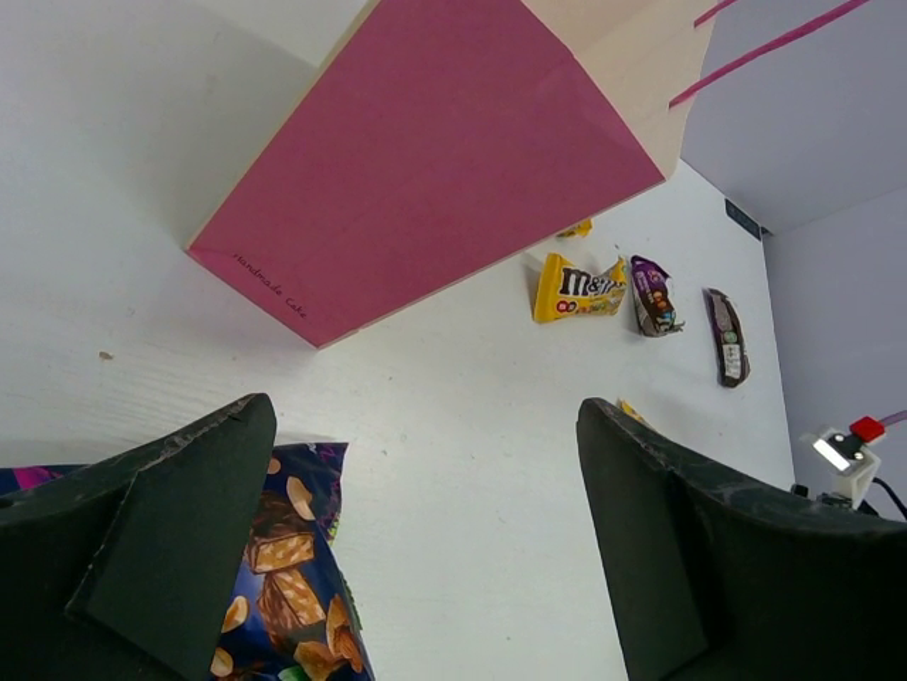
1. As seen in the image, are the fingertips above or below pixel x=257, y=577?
above
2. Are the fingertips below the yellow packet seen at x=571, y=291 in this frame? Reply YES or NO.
YES
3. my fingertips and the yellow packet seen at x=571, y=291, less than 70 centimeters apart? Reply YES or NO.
YES
